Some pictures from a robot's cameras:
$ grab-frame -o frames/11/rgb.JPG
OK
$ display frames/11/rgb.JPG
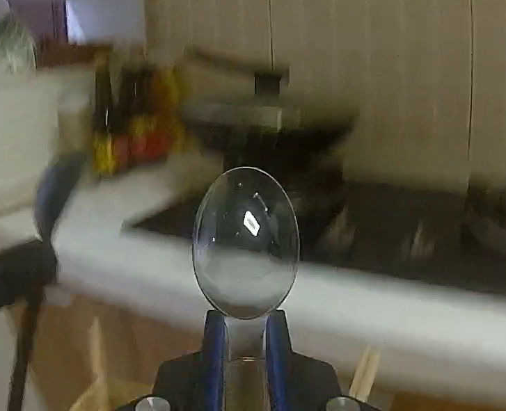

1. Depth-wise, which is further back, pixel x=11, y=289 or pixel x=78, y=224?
Pixel x=78, y=224
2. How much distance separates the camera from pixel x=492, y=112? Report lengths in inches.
29.9 in
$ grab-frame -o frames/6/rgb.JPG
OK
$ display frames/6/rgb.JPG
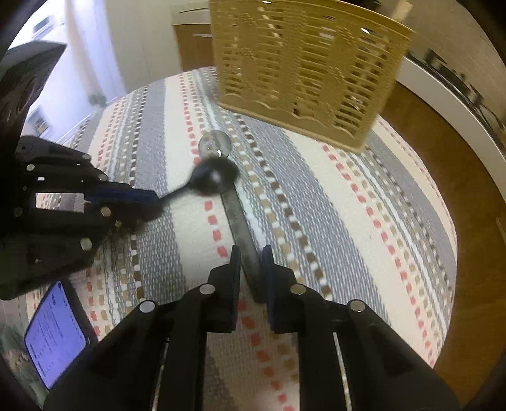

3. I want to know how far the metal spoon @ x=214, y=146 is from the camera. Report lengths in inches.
7.7 in
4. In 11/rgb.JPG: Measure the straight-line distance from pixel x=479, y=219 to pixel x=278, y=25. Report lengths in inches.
24.4 in
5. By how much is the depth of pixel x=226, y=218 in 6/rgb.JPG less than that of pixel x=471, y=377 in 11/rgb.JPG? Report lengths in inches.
6.6 in
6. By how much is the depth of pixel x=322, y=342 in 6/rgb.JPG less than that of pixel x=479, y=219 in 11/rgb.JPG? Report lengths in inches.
20.2 in
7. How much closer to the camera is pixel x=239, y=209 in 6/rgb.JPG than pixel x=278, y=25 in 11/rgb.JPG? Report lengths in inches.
29.9 in
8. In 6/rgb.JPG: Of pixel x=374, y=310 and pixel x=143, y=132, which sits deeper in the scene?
Pixel x=143, y=132
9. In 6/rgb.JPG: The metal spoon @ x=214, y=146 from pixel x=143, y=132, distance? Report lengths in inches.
4.6 in
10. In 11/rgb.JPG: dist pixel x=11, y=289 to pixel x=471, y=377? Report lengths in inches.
14.4 in
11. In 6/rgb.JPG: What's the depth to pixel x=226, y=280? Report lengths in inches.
3.4 in
